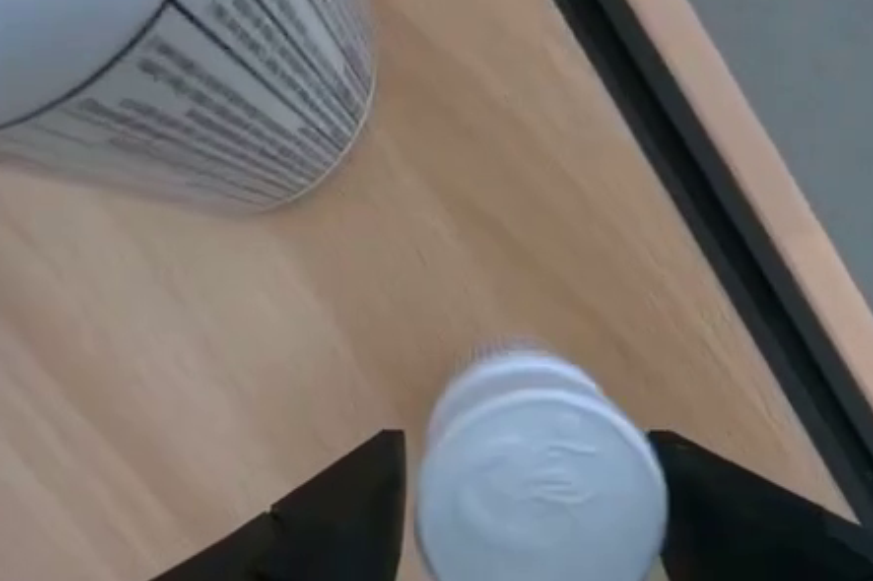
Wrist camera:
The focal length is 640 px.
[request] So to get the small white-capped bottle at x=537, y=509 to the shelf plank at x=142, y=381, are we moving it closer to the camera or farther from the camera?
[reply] farther
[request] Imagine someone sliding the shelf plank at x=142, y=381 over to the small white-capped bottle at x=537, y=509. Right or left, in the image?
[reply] right
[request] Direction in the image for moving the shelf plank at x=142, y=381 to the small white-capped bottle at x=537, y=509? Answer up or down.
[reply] down
